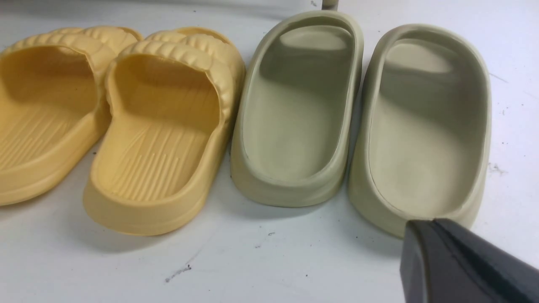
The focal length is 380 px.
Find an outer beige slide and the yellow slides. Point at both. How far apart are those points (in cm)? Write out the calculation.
Outer beige slide: at (425, 126), depth ≈ 30.4 cm
Yellow slides: at (164, 134), depth ≈ 30.7 cm
Gap across the image ≈ 20.8 cm
Depth gap = 30.7 - 30.4 = 0.3 cm
Straight-line distance = √(gap across the image² + depth gap²) = √(20.8² + 0.3²) = 20.8 cm
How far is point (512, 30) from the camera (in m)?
0.451
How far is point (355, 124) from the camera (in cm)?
31.6
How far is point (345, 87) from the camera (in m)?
0.320
